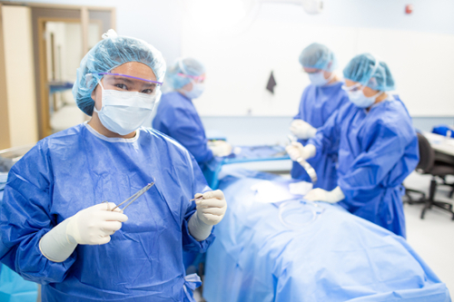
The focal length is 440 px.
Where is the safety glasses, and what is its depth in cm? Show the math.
Location: (127, 82)
Endpoints: (85, 76), (159, 88)
Size in the image = sqrt((159 - 85)^2 + (88 - 76)^2) = 75 px
True size ≈ 17.9 cm
Depth = focal length * true size / size in the image = 440 * 17.9 / 75 = 105.0 cm
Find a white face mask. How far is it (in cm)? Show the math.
Location: (125, 110)
Endpoints: (98, 115), (158, 100)
Size in the image = sqrt((158 - 98)^2 + (115 - 100)^2) = 62 px
True size ≈ 14.7 cm
Depth = focal length * true size / size in the image = 440 * 14.7 / 62 = 104.3 cm
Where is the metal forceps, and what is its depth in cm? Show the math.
Location: (135, 196)
Endpoints: (111, 210), (155, 181)
Size in the image = sqrt((155 - 111)^2 + (210 - 181)^2) = 53 px
True size ≈ 12.2 cm
Depth = focal length * true size / size in the image = 440 * 12.2 / 53 = 101.3 cm
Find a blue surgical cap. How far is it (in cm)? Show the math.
Location: (111, 61)
Endpoints: (73, 86), (149, 44)
Size in the image = sqrt((149 - 73)^2 + (86 - 44)^2) = 87 px
True size ≈ 20.6 cm
Depth = focal length * true size / size in the image = 440 * 20.6 / 87 = 104.2 cm
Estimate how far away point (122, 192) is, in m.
1.011
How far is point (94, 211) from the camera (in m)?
0.891
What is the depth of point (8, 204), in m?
0.908
